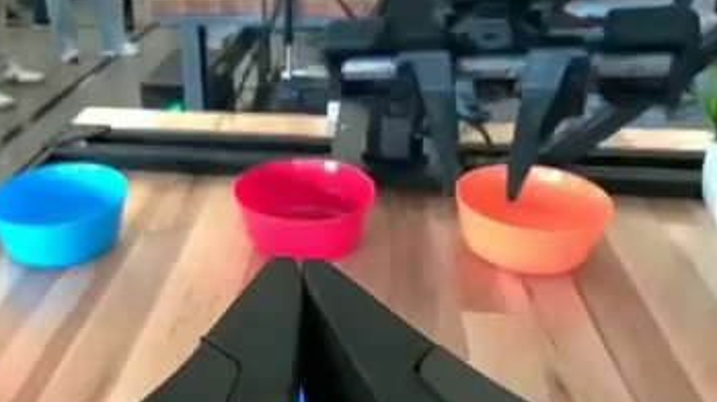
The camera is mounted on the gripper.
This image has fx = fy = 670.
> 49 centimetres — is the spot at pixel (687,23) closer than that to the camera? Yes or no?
Yes.
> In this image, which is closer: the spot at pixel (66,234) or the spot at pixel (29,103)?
spot at pixel (66,234)
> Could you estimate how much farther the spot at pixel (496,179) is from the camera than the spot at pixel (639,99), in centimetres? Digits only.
22.4
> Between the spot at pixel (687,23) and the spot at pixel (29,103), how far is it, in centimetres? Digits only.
350.5
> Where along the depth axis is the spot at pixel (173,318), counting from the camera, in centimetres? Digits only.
47.1
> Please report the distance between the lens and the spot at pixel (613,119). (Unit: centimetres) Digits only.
66.6
